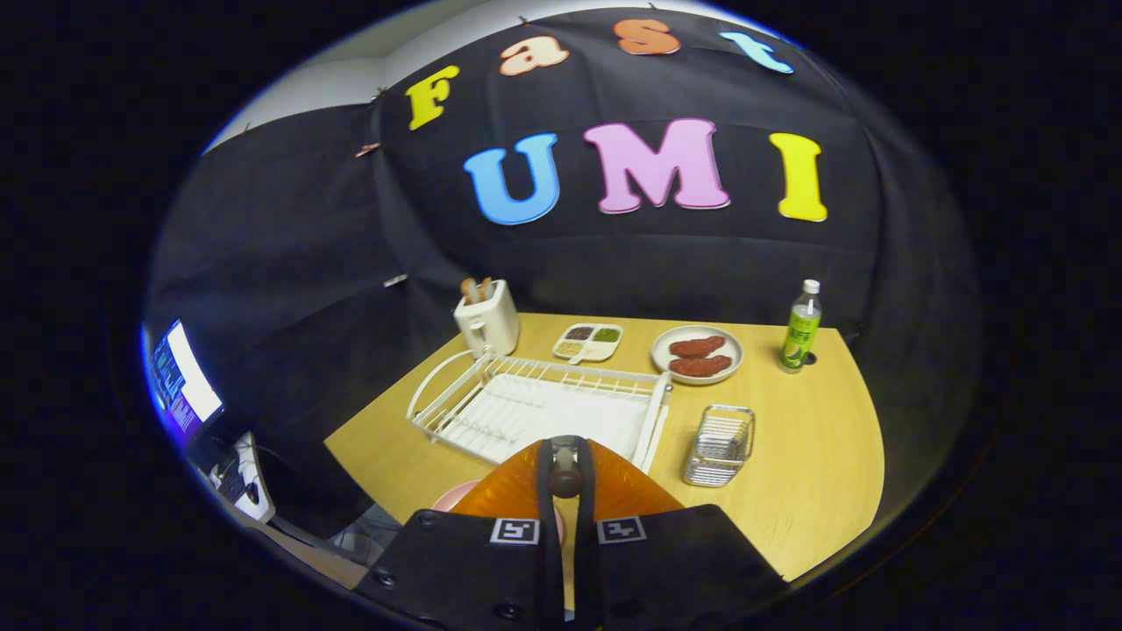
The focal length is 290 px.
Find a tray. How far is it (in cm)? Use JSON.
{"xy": [588, 342], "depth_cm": 72.1}
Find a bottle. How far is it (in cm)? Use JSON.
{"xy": [801, 327], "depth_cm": 41.3}
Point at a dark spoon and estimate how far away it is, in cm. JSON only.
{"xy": [565, 472], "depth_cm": 9.8}
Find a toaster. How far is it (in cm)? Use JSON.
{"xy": [486, 319], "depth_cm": 66.1}
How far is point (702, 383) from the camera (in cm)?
50.5
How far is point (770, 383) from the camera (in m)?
0.464
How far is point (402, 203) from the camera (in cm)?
93.6
